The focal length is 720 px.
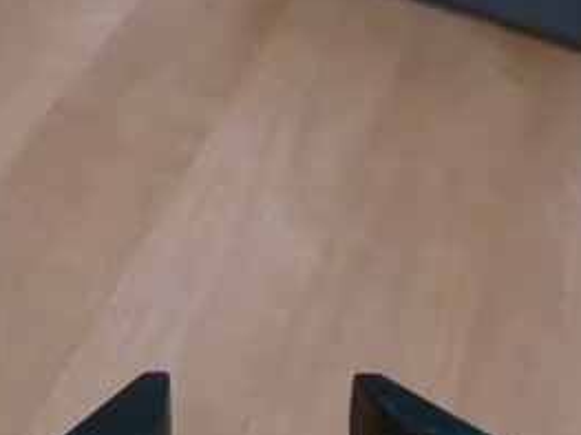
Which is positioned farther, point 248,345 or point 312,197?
point 312,197

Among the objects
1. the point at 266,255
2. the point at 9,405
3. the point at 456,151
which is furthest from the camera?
the point at 456,151

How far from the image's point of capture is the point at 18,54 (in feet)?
0.756

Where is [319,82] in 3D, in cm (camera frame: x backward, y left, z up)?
(-25.5, -0.9, 4.6)

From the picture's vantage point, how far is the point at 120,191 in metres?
0.204

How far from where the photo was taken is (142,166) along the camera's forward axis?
0.212 m

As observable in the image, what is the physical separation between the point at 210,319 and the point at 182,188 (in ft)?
0.147

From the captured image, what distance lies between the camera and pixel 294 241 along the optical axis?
20.8cm

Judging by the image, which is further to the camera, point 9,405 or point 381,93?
point 381,93

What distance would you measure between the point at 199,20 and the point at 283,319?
0.124m

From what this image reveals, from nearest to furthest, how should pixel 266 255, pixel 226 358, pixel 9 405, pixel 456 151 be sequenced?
pixel 9 405
pixel 226 358
pixel 266 255
pixel 456 151

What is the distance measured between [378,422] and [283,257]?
0.114 meters

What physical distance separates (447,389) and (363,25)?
149mm

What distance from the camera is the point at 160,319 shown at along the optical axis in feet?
0.593

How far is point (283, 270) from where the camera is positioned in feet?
0.658

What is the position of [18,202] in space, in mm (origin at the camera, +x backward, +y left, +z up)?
(-193, 76, 5)

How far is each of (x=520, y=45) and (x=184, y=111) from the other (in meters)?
0.141

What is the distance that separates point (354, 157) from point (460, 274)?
0.050 m

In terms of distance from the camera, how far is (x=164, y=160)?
216 millimetres

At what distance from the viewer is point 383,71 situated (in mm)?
267

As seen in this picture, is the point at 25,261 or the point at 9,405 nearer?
the point at 9,405

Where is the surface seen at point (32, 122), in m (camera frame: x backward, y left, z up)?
(-0.213, 0.079, 0.029)

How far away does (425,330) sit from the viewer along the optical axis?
200mm
